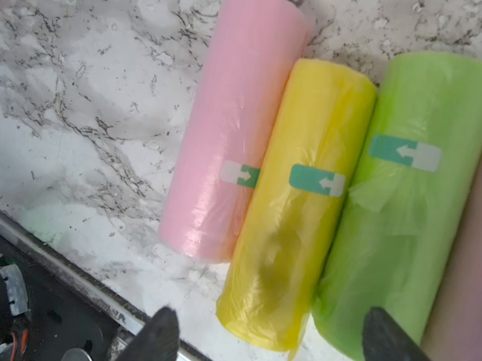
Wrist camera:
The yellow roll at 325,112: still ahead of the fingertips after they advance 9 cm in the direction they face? no
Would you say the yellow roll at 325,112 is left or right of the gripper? Right.
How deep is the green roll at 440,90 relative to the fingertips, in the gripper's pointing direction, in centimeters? Approximately 5.7 cm.
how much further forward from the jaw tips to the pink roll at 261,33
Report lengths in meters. Close to 0.095 m.
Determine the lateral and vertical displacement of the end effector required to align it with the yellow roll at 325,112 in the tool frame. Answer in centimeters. Move the gripper 2.7 cm right and 4.9 cm up.
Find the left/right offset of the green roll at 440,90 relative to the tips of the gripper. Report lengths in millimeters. Around 72 mm right.
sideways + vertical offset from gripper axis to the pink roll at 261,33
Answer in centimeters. The in-plane displacement from the gripper axis to the pink roll at 261,33 amounts to 0.2 cm left and 7.7 cm up.
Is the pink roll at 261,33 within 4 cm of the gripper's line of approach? no
